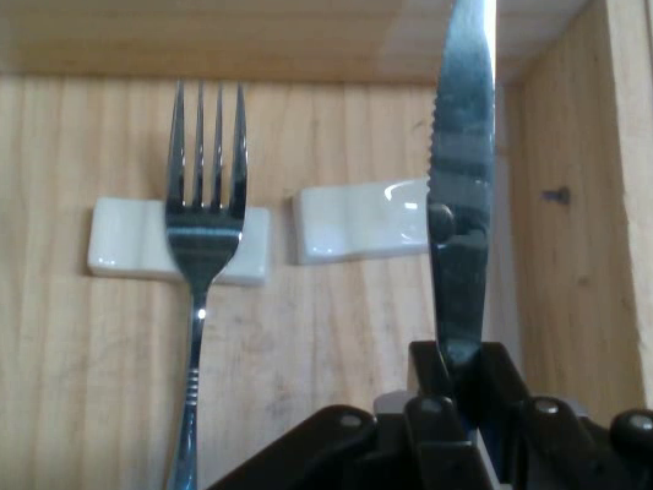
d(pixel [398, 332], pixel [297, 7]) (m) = 0.141
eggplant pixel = not in this picture
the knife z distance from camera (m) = 0.172
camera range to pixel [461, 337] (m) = 0.177
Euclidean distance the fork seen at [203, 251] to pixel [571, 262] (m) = 0.147
